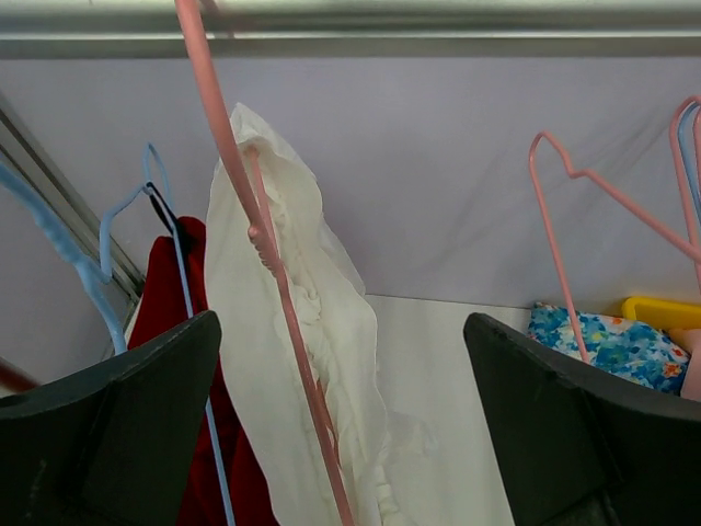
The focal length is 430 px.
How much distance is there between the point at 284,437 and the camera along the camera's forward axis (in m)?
0.223

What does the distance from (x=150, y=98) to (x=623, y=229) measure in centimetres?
51.5

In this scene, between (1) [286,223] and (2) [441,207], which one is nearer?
(1) [286,223]

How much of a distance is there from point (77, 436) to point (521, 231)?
1.632ft

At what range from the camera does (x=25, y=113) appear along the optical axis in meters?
0.432

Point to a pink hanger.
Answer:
(279, 285)

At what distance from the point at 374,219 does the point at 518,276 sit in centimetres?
21.8

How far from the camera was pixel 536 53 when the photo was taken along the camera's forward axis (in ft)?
1.062

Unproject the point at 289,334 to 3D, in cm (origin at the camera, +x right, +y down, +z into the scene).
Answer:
(-3.4, 3.7, 23.5)

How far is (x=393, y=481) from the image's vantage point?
508mm

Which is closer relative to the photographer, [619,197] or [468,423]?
[619,197]

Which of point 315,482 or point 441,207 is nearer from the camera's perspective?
point 315,482

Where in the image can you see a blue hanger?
(181,275)

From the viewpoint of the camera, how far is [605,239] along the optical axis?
1.612 ft

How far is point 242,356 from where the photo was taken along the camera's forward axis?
22.8cm

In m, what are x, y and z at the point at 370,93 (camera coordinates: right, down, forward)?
(0.016, -0.152, 0.372)

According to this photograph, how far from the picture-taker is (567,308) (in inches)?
23.35

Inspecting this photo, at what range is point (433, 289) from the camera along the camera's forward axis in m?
0.623

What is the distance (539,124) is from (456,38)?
0.369 ft
